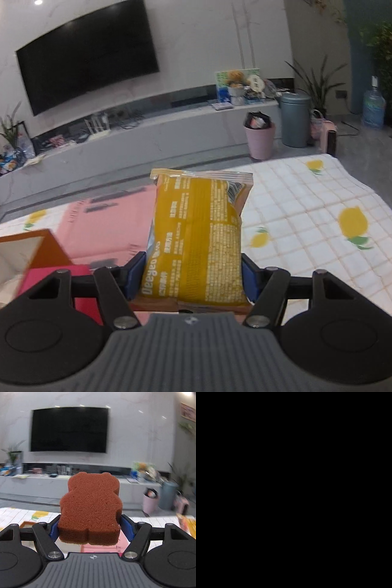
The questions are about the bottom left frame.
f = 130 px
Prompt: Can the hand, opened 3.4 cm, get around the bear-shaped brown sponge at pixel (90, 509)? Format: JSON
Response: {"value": false}

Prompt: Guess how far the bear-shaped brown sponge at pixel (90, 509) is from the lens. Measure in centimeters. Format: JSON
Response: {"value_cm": 12.2}

